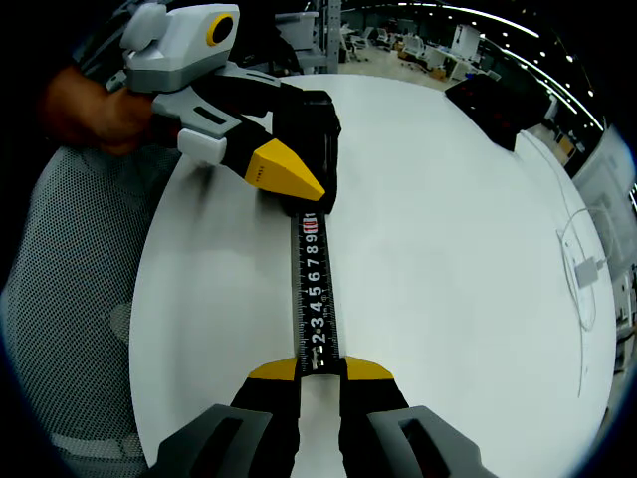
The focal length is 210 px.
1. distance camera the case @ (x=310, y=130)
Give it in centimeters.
It's 12.8 cm away.
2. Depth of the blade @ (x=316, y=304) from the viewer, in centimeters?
Depth: 11.4 cm.
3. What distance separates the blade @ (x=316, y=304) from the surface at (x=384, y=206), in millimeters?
I'd say 107 mm.
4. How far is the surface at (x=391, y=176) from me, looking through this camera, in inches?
I'd estimate 7.4 in.
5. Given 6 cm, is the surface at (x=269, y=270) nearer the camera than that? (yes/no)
No.
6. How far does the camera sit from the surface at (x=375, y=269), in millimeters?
Roughly 149 mm.
